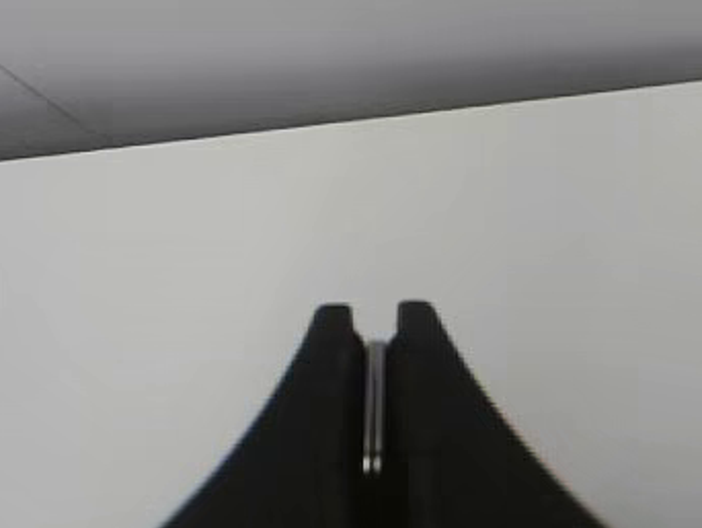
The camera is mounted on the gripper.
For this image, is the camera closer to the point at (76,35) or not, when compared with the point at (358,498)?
no

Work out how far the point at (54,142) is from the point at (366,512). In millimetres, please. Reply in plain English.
About 478 mm.

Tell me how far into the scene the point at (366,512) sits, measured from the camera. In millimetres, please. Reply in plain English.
The camera is 105 mm from the point at (366,512).

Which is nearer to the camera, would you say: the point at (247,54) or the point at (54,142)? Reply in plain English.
Going with the point at (247,54).

